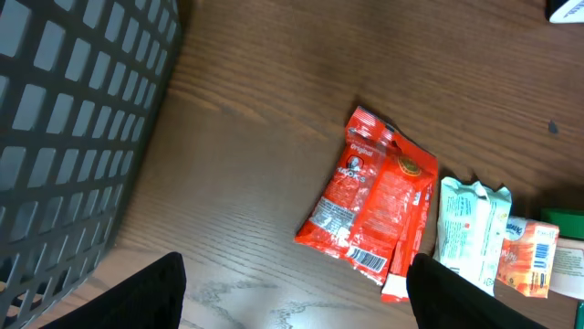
the red snack packet seen at (370, 213) less than 16 inches from the end effector fingertips
Reply YES or NO. YES
Teleop check — nudging the hand 3.5 inches forward, would it still be short of the grey basket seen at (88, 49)? Reply YES or NO. YES
Where does the grey basket sit, left or right, with respect to the gripper? Tell me briefly. Looks like left.
Along the gripper frame's vertical axis, how far is the grey basket from where the gripper points? Give it in inches. Tell me briefly. Target offset 2.2 inches up.
